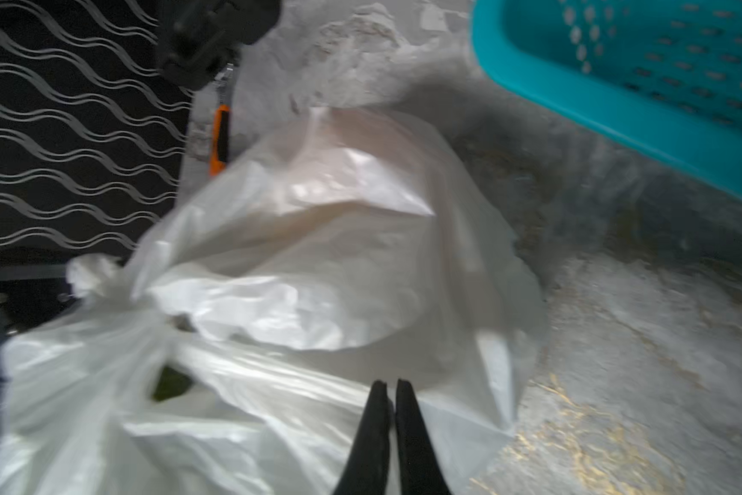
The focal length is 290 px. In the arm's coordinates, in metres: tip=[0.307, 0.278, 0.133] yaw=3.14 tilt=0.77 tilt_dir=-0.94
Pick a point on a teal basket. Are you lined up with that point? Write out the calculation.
Teal basket: at (686, 70)
Where the gripper would land if lowered vertically: (489, 335)
Offset right in the picture ≈ 0.114 m
Offset up in the picture ≈ 0.144 m
Picture right, in the arm's axes = (cos(yaw), sin(yaw)) = (cos(3.14), sin(3.14)) = (-1.000, 0.002)
Picture up, in the arm's axes = (-sin(yaw), cos(yaw)) = (-0.002, -1.000)
Move = offset right × picture right + offset up × picture up = 0.114 × (-1.000, 0.002) + 0.144 × (-0.002, -1.000) = (-0.114, -0.144) m
Target = tip + move = (0.307, 0.278) + (-0.114, -0.144) = (0.193, 0.134) m
Length of the move = √((-0.114)² + (-0.144)²) = 0.184 m
Lined up (within 0.02 m)? 0.184 ≥ 0.02, so no
